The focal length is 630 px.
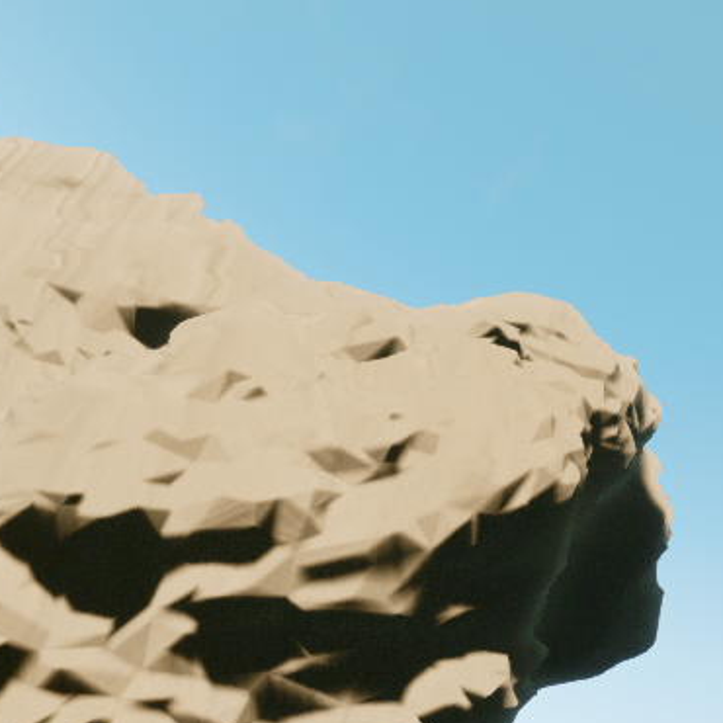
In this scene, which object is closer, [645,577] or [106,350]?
[106,350]

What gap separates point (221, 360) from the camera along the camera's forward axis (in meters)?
13.8

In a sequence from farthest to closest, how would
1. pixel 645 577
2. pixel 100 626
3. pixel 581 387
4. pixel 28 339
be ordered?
pixel 645 577
pixel 28 339
pixel 581 387
pixel 100 626

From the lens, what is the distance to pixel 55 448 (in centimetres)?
1189

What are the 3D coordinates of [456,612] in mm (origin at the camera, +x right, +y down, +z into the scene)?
(1846, 4874, 12368)

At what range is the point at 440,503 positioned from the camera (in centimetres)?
1251

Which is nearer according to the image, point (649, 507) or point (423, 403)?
point (423, 403)

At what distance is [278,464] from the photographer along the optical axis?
12.4 m

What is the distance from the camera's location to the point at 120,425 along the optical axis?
481 inches

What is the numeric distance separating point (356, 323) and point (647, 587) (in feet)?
44.8

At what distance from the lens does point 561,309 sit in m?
19.3

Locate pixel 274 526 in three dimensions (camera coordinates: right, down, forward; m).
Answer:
(-1.63, 3.09, 11.78)

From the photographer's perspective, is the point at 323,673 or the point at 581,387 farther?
the point at 581,387

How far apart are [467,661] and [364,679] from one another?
6.74 ft

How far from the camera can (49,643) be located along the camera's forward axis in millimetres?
10868

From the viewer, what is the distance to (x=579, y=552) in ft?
67.7

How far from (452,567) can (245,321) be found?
733 centimetres

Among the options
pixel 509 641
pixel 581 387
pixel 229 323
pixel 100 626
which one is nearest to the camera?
pixel 100 626

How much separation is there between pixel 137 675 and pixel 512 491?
781cm

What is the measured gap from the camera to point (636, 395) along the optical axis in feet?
62.0

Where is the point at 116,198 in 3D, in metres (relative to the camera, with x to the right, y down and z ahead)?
(-11.65, -7.78, 29.26)

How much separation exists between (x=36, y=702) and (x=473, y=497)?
8.51 meters

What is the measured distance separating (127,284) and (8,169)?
41.8 feet
